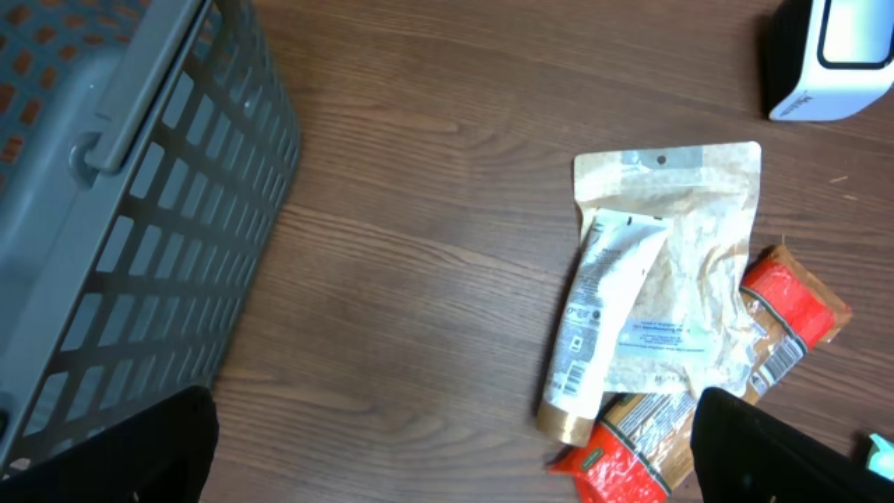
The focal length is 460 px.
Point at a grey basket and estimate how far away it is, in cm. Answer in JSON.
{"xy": [113, 83], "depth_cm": 17.9}
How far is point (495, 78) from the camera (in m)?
0.471
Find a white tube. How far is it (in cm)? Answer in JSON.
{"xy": [629, 235], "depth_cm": 40.8}
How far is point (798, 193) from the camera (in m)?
0.463
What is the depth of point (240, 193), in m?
0.318
